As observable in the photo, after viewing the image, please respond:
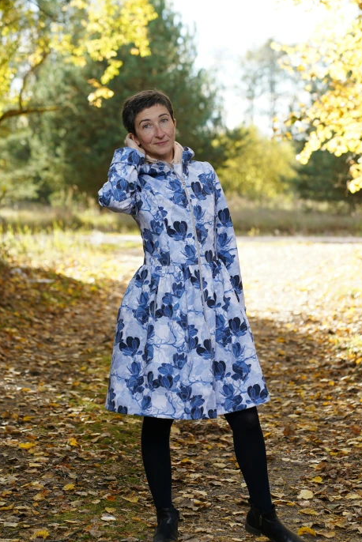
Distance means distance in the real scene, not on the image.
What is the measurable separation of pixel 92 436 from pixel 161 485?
1736 millimetres

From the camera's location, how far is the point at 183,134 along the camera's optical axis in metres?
25.8

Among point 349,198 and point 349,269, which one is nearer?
point 349,269

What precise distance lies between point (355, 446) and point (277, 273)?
26.5 ft

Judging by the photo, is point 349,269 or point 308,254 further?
point 308,254

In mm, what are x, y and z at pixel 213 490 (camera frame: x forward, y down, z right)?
(3939, 1205, 180)

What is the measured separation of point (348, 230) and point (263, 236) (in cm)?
343

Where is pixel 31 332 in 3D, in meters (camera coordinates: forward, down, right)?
(7.82, 0.67, -1.63)

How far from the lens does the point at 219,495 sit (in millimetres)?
3857

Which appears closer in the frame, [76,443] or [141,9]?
[76,443]

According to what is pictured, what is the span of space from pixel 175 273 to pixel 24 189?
2904cm

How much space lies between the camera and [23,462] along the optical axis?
13.8 ft

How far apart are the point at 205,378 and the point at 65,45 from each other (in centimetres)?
1135

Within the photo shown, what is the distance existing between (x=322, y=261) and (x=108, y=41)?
224 inches

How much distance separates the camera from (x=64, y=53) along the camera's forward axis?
14.9 metres

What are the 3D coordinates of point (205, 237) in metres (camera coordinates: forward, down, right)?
(3.13, -0.15, 0.10)

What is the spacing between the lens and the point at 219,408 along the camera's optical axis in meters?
3.00

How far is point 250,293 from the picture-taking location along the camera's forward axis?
10.9m

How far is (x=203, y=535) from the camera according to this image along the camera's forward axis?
3.32m

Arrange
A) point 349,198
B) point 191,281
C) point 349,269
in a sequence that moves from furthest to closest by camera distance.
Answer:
point 349,198, point 349,269, point 191,281

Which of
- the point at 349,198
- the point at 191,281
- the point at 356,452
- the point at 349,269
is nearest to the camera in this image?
the point at 191,281

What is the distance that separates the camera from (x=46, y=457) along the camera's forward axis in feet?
14.2

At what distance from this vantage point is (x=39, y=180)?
32.1 meters
